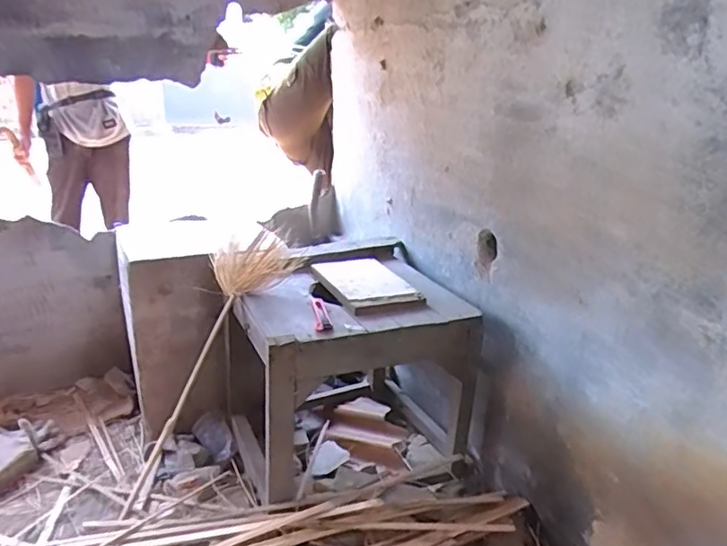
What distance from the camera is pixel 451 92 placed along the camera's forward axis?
1161 millimetres

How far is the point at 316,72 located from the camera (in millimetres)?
1700

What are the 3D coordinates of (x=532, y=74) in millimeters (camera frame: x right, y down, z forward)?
(291, -341, 961)

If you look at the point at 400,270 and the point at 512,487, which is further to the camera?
the point at 400,270

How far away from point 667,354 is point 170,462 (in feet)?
3.591

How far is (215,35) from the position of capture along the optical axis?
1.522 m

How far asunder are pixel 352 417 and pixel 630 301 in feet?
2.804

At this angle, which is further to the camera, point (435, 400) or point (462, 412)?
point (435, 400)

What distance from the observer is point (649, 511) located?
89.1cm

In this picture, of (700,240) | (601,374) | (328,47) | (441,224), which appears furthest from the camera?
(328,47)

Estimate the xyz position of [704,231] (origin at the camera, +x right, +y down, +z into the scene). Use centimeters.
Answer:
(44.3, -5.4, 72.6)

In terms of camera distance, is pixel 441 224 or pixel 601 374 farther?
pixel 441 224

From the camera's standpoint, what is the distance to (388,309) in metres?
1.111

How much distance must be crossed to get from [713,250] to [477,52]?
56.5 cm

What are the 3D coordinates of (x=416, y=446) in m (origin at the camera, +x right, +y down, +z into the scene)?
(0.133, 0.441, 1.416)

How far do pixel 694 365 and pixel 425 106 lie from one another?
759 mm

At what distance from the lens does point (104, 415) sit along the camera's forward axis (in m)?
1.597

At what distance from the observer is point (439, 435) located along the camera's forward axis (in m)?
1.416

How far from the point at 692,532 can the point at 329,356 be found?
62.1cm

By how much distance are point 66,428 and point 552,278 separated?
4.372ft

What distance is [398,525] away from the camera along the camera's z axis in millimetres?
1079

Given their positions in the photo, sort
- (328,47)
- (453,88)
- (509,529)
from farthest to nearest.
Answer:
(328,47) → (453,88) → (509,529)

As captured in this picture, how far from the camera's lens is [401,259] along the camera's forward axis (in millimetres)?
1439
